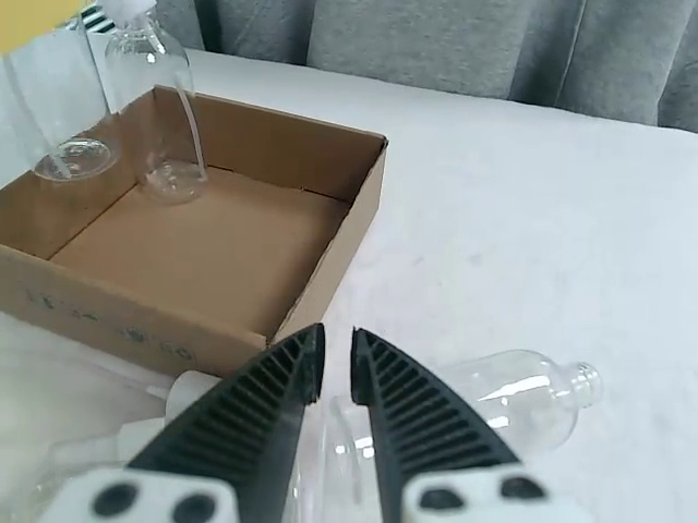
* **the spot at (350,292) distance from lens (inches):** 10.5
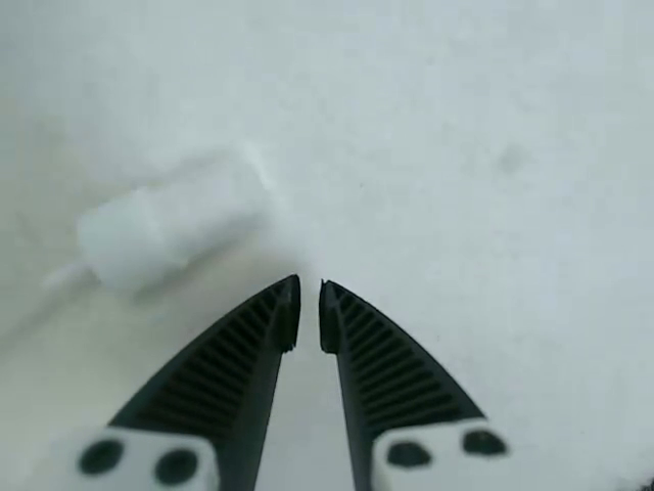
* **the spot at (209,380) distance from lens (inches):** 3.7
